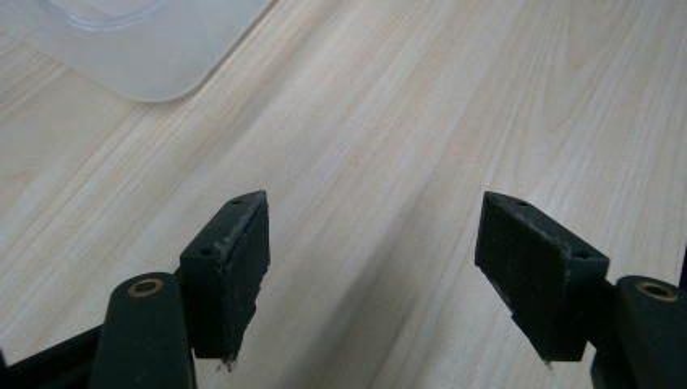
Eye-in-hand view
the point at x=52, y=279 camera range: 0.122 metres
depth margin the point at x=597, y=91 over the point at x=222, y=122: 0.022 metres
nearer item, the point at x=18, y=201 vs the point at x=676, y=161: the point at x=18, y=201
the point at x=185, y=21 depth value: 0.120 metres
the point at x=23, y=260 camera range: 0.123 metres
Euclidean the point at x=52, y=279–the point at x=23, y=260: 0.013 metres
